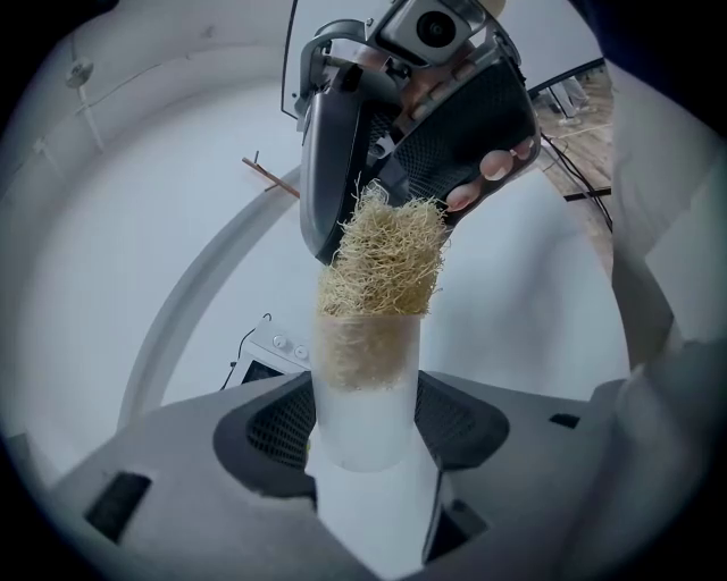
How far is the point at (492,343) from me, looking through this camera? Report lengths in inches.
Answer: 7.3
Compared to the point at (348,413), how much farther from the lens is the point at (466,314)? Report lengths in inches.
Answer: 6.6
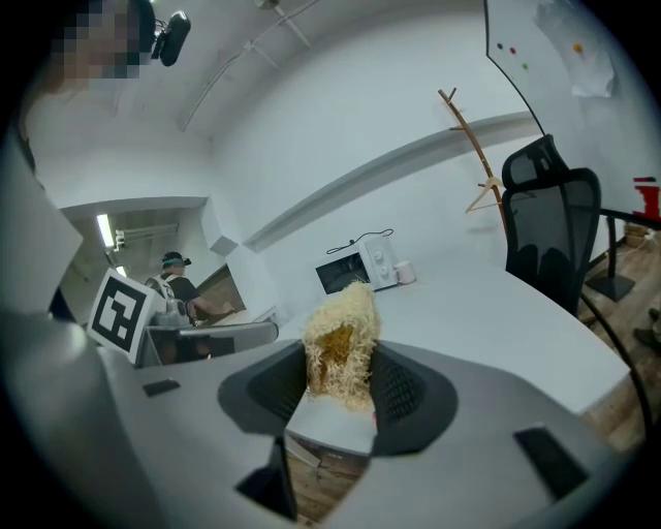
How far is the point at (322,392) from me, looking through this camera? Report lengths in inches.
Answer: 3.6
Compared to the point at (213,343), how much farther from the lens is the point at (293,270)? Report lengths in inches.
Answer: 56.0
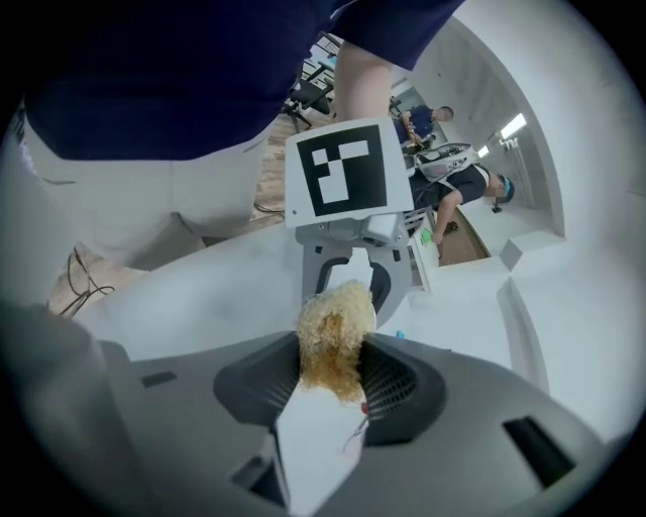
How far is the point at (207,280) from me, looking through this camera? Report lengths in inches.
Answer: 8.4
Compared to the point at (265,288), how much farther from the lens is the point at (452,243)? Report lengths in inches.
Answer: 77.0
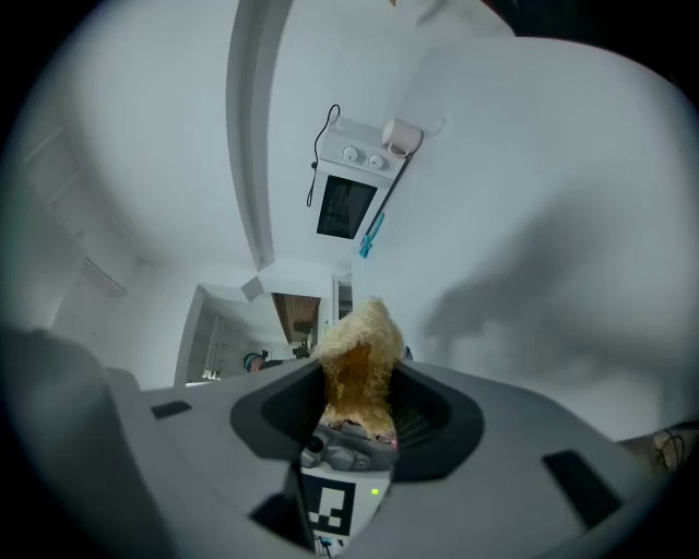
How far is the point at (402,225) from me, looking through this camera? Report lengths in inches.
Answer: 17.2
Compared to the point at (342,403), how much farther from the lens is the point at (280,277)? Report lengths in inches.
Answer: 57.9
